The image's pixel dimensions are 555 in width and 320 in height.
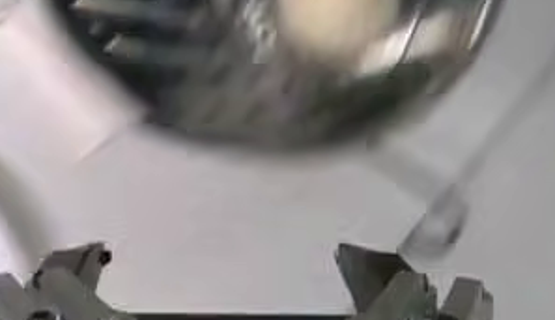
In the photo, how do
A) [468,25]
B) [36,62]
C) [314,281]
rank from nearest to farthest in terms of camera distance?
1. [468,25]
2. [36,62]
3. [314,281]

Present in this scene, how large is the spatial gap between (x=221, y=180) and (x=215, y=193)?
1.2 centimetres

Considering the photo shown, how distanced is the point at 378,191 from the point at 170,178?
0.642ft

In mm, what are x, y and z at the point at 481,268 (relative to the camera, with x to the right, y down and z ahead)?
(183, 98, 601)

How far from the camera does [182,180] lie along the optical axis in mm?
510

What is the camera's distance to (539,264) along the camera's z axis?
0.616 m

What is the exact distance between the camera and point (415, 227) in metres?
0.600

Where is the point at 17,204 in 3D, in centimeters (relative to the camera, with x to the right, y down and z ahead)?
(-20.2, 3.5, 45.7)

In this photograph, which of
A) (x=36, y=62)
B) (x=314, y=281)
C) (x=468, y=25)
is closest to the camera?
(x=468, y=25)

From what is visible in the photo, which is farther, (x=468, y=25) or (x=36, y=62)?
(x=36, y=62)

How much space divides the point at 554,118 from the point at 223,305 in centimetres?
36.6

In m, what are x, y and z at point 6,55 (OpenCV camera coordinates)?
(-0.210, -0.081, 0.446)

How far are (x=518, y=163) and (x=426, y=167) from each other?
0.093m

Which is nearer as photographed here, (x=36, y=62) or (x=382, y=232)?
(x=36, y=62)

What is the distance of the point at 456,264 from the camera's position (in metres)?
0.594

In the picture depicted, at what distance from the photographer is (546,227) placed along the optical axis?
62.3 cm

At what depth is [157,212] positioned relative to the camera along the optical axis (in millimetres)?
504

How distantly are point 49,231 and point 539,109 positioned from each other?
0.466 metres

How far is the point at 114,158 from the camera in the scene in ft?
1.598

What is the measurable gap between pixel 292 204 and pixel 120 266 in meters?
0.158

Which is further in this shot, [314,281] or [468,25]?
[314,281]

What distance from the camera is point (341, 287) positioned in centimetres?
57.4

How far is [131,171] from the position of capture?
0.493 metres
